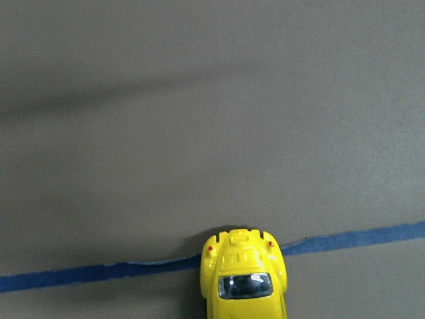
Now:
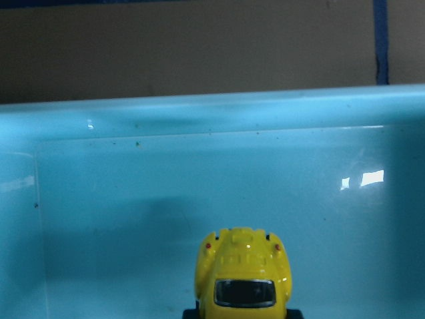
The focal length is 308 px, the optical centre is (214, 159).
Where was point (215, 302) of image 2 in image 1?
moved
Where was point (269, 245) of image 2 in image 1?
moved
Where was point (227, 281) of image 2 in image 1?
moved
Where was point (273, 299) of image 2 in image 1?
moved
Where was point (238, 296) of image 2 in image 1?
moved
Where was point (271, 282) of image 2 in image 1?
moved
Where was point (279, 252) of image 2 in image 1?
moved
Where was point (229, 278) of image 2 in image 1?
moved
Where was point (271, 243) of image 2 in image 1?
moved
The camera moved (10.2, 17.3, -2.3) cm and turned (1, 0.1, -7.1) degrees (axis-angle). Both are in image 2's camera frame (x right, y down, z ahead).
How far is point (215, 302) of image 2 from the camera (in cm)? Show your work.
Same point in image 1: it moved, so can't triangulate
Depth by eye ~ 12.6 cm
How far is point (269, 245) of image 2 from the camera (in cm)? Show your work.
Same point in image 1: it moved, so can't triangulate
Depth by eye ~ 14.4 cm
